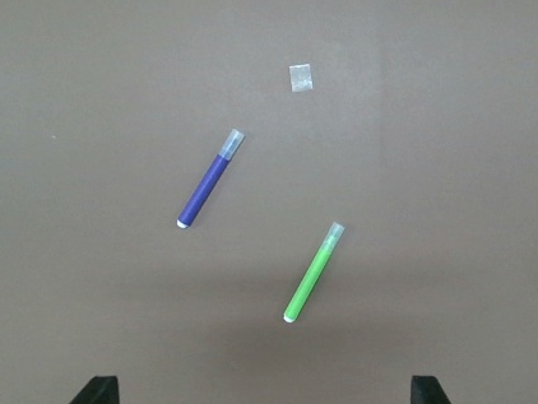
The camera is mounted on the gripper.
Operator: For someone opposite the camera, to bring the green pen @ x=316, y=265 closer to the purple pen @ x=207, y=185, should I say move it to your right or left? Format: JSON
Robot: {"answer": "right"}
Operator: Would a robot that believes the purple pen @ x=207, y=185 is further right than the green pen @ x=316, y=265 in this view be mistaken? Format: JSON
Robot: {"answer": "yes"}
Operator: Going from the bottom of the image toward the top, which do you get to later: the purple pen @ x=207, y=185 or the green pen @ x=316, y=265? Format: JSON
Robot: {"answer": "the purple pen"}
